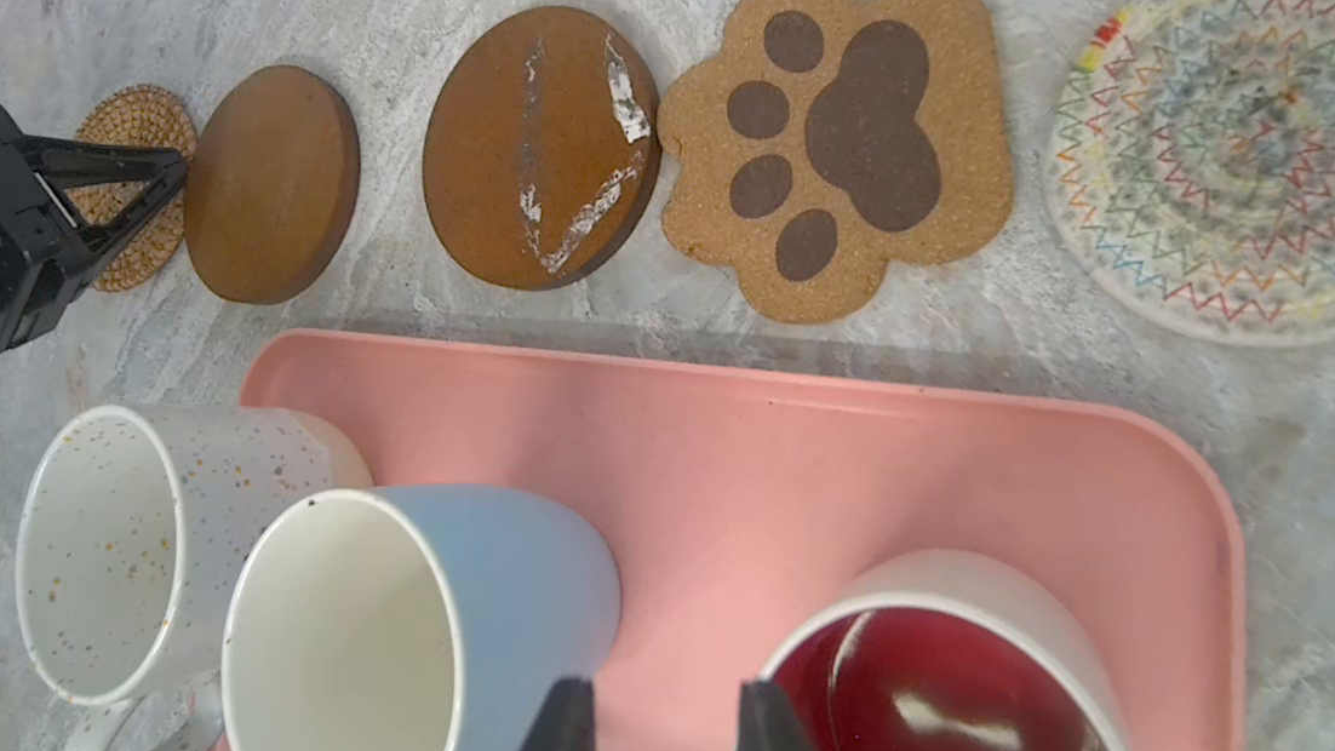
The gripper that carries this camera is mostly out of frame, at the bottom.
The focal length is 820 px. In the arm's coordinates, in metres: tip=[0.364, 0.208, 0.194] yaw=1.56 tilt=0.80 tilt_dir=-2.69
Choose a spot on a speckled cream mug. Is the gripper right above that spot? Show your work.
Speckled cream mug: at (188, 505)
Going straight down, the gripper lands at: (860, 607)
Offset right in the image ≈ -0.211 m
Offset up in the image ≈ 0.015 m
Image right, in the arm's axes = (cos(yaw), sin(yaw)) = (cos(1.56), sin(1.56)) = (0.011, 1.000)
Image up, in the arm's axes = (-sin(yaw), cos(yaw)) = (-1.000, 0.011)
Move = offset right × image right + offset up × image up = -0.211 × (0.011, 1.000) + 0.015 × (-1.000, 0.011) = (-0.017, -0.211) m
Target = tip + move = (0.364, 0.208) + (-0.017, -0.211) = (0.347, -0.003) m
Length of the move = √((-0.017)² + (-0.211)²) = 0.212 m
Lined up (within 0.02 m)? 0.212 ≥ 0.02, so no
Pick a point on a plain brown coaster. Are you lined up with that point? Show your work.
Plain brown coaster: at (278, 161)
Going straight down, the gripper lands at: (860, 607)
Offset right in the image ≈ -0.293 m
Offset up in the image ≈ 0.161 m
Image right, in the arm's axes = (cos(yaw), sin(yaw)) = (cos(1.56), sin(1.56)) = (0.011, 1.000)
Image up, in the arm's axes = (-sin(yaw), cos(yaw)) = (-1.000, 0.011)
Move = offset right × image right + offset up × image up = -0.293 × (0.011, 1.000) + 0.161 × (-1.000, 0.011) = (-0.164, -0.291) m
Target = tip + move = (0.364, 0.208) + (-0.164, -0.291) = (0.200, -0.083) m
Length of the move = √((-0.164)² + (-0.291)²) = 0.334 m
Lined up (within 0.02 m)? 0.334 ≥ 0.02, so no
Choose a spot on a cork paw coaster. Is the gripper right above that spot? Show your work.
Cork paw coaster: at (835, 136)
Going straight down, the gripper lands at: (860, 607)
Offset right in the image ≈ -0.021 m
Offset up in the image ≈ 0.134 m
Image right, in the arm's axes = (cos(yaw), sin(yaw)) = (cos(1.56), sin(1.56)) = (0.011, 1.000)
Image up, in the arm's axes = (-sin(yaw), cos(yaw)) = (-1.000, 0.011)
Move = offset right × image right + offset up × image up = -0.021 × (0.011, 1.000) + 0.134 × (-1.000, 0.011) = (-0.134, -0.020) m
Target = tip + move = (0.364, 0.208) + (-0.134, -0.020) = (0.230, 0.188) m
Length of the move = √((-0.134)² + (-0.020)²) = 0.135 m
Lined up (within 0.02 m)? 0.135 ≥ 0.02, so no
